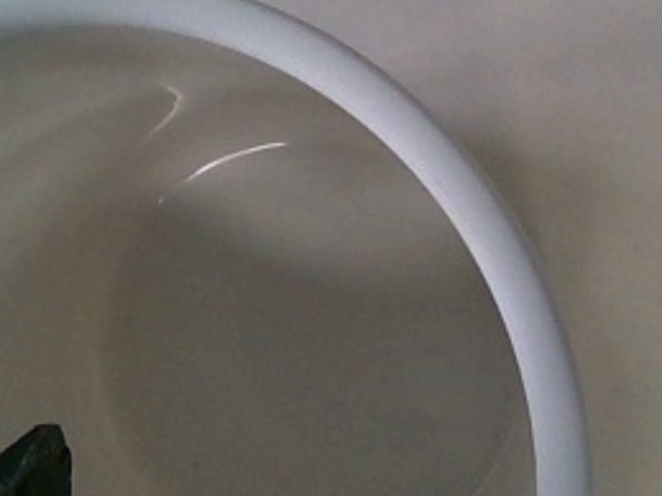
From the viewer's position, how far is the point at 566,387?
87mm

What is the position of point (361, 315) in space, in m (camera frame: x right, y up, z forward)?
(0.006, -0.012, 0.180)

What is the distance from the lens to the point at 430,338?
0.177 meters

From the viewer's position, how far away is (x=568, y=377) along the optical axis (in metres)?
0.087

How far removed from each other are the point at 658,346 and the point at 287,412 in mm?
65

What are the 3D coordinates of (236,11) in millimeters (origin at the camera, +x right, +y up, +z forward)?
(-9, 22, 94)

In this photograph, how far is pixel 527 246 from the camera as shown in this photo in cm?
8.8

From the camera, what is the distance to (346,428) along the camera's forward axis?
0.589 feet

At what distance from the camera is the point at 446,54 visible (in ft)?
0.582

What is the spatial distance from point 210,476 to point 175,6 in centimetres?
10.9

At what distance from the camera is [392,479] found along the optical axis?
17.8cm

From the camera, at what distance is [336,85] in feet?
0.297

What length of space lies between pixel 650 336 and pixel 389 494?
53mm

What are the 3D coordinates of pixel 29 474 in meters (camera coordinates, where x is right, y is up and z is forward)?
(-0.026, -0.020, 0.092)

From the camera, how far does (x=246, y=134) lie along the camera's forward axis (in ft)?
0.608

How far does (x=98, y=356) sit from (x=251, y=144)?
0.154 feet

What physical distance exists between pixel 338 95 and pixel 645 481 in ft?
0.358
